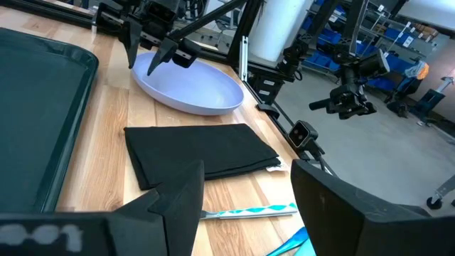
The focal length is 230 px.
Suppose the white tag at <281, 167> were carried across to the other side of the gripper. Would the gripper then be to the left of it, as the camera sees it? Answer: no
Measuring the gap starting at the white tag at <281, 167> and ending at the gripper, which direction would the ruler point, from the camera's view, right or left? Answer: left
